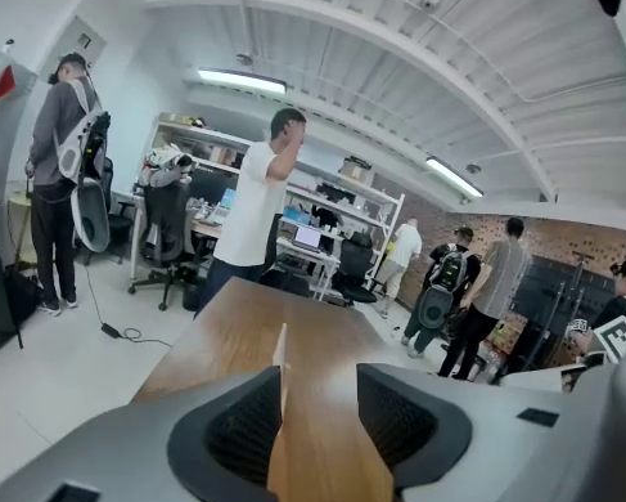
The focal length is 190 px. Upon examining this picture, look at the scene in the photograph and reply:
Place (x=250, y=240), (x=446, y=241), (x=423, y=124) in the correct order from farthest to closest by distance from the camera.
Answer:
1. (x=446, y=241)
2. (x=423, y=124)
3. (x=250, y=240)

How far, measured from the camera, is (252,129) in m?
3.52

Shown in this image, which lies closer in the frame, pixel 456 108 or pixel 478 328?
pixel 478 328

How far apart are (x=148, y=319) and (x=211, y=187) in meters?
1.63

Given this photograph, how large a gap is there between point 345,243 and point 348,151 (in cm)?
184.2

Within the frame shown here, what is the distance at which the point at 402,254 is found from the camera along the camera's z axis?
10.047 ft

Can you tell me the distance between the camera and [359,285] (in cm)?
268.7

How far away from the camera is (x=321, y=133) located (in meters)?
3.18

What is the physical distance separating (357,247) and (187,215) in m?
2.08

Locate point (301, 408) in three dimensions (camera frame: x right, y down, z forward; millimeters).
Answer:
(-23, 279, 281)

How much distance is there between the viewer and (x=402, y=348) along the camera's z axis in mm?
2187

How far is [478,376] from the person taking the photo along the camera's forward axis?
1.70 m

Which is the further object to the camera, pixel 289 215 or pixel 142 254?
pixel 289 215

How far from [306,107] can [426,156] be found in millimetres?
2198

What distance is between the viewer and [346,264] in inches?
102.86

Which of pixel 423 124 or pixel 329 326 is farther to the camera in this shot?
pixel 423 124

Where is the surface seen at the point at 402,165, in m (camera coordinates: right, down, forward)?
(1.730, -1.699, 3.441)

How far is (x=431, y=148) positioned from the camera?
279.4cm

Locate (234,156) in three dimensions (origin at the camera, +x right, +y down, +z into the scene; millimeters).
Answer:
(-1310, -1593, 3009)

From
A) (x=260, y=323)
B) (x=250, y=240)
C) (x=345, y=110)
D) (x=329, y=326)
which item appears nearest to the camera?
(x=260, y=323)

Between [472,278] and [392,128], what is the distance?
254.3cm

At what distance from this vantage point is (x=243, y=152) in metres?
3.02

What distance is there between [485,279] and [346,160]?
246.6 centimetres
